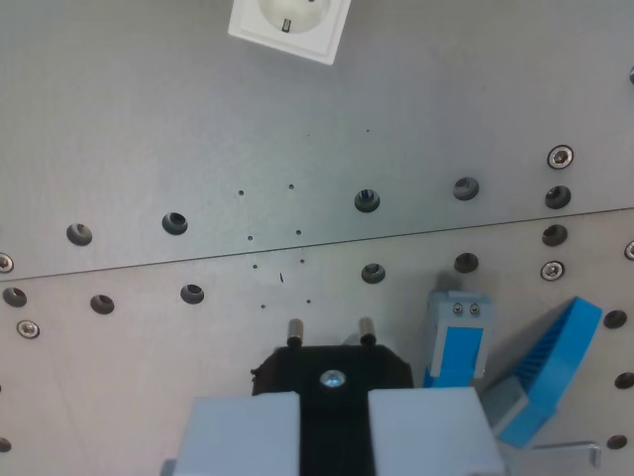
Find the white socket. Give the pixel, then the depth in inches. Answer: column 289, row 24, 13 inches
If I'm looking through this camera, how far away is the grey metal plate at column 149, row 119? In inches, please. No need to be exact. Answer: 16 inches
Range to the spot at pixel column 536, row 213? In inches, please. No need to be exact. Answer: 17 inches
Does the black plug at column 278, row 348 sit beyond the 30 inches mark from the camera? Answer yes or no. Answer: black plug not visible
